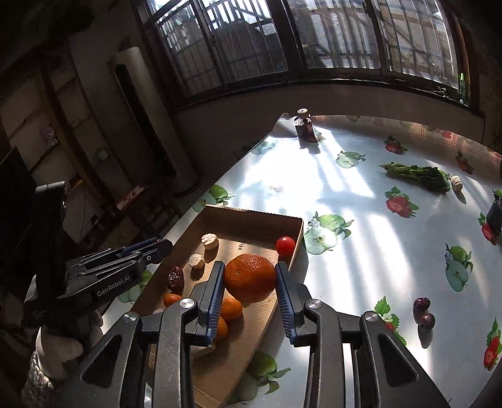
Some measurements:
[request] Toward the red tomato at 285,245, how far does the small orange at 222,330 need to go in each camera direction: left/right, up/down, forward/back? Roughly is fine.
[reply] 87 mm right, then 99 mm up, then 72 mm forward
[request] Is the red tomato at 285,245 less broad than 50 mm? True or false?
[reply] true
